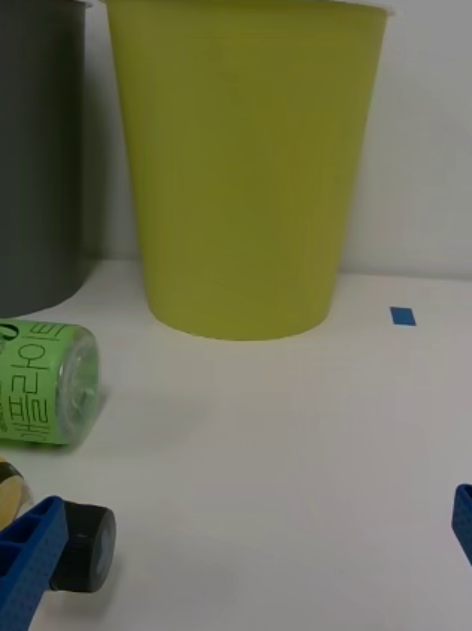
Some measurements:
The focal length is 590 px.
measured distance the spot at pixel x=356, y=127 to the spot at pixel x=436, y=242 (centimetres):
21
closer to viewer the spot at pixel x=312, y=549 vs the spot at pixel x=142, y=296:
spot at pixel x=312, y=549
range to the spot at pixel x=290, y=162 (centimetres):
39
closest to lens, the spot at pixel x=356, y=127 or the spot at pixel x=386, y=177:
spot at pixel x=356, y=127
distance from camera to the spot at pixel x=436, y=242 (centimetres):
58
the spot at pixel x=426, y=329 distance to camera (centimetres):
48
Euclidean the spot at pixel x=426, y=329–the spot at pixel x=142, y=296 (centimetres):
24
